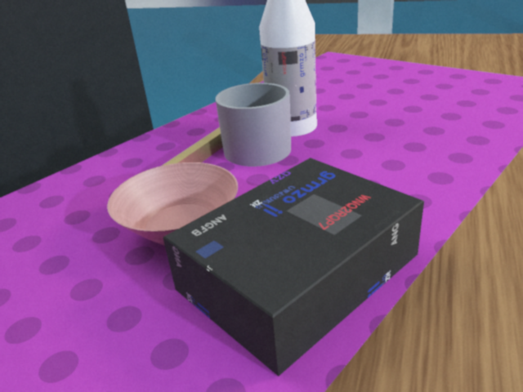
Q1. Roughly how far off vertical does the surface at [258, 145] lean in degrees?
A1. 2°

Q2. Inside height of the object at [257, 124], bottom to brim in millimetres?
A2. 45 mm

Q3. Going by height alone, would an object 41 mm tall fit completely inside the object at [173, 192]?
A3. no

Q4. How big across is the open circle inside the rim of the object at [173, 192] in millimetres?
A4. 85 mm

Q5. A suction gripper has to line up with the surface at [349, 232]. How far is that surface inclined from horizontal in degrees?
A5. 0°

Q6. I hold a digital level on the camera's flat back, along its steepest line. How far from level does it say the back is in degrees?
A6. 58°

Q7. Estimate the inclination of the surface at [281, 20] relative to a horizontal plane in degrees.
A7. 67°

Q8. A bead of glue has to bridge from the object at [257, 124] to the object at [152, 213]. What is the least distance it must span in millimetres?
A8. 52 mm

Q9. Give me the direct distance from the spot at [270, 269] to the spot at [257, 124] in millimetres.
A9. 180 mm

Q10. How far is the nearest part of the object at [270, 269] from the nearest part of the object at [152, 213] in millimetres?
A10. 8 mm

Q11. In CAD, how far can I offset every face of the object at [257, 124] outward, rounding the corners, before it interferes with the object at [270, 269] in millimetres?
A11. 74 mm

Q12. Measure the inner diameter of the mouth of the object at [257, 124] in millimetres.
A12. 58 mm

